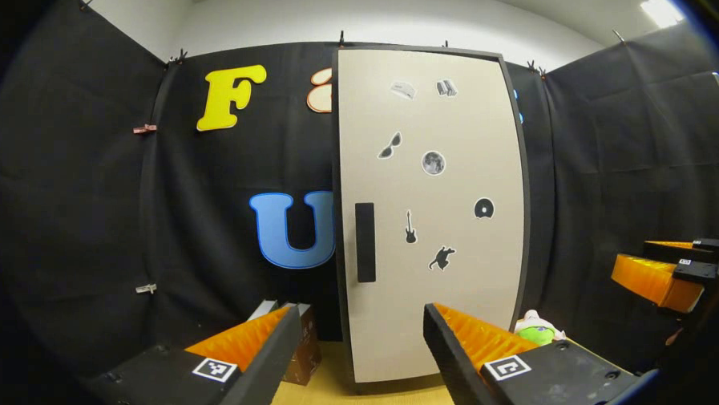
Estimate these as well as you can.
[request] What is the distance between the camera and point (x=236, y=200) (mm)?
[reply] 867 millimeters
[request] By what amount is point (x=254, y=305) deeper than point (x=405, y=135) (mm)?
[reply] 419 millimeters
[request] Tell me how far into the scene point (x=252, y=276) sits, measured from the camera. (Unit: mm)
[reply] 878 millimeters
